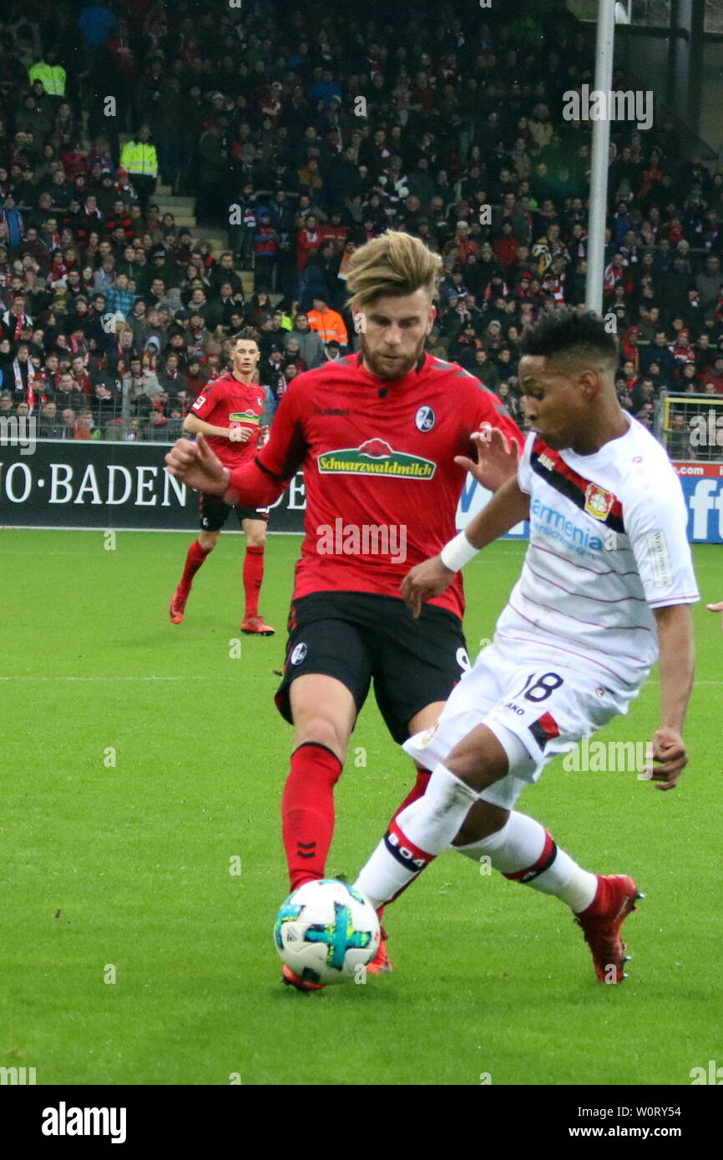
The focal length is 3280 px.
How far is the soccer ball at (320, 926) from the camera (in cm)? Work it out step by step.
Edge pixels: (326, 879), (326, 985)
True span: about 27.7 cm
Apparent span = 985 - 879 = 106 px
Distance from the camera = focal length * true span / apparent span = 3280 * 27.7 / 106 = 857.1 cm
